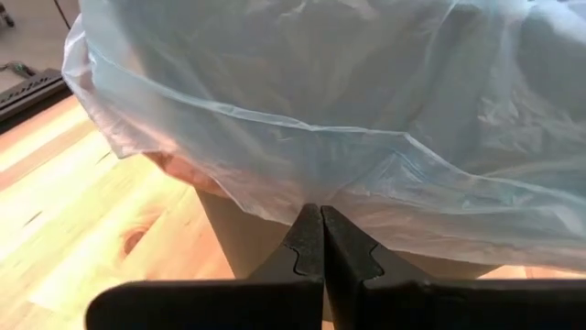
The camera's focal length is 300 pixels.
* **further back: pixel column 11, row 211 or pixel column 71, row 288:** pixel column 11, row 211
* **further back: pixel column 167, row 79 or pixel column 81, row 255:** pixel column 81, row 255
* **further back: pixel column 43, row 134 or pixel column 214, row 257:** pixel column 43, row 134
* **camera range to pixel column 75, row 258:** 25.1 cm
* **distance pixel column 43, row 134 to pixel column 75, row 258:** 19.0 cm
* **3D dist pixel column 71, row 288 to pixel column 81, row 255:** 2.9 cm
